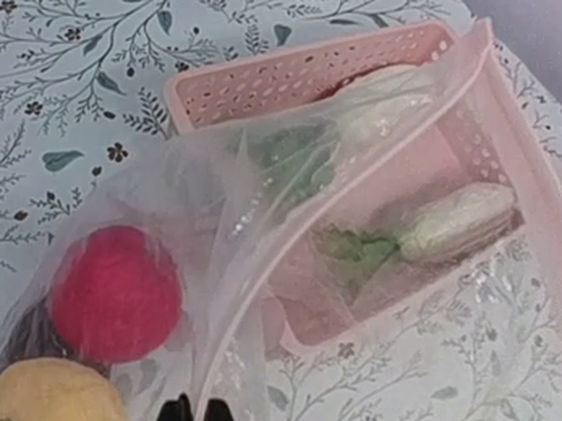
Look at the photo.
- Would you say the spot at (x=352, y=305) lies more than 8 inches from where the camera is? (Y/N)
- Y
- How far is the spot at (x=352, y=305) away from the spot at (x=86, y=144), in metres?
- Roughly 0.244 metres
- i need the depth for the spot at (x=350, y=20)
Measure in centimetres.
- Roughly 57.9 centimetres
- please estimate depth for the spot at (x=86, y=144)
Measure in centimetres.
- Roughly 41.8 centimetres
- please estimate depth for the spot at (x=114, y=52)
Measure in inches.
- Roughly 18.3 inches
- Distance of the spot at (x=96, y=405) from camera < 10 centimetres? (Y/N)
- N
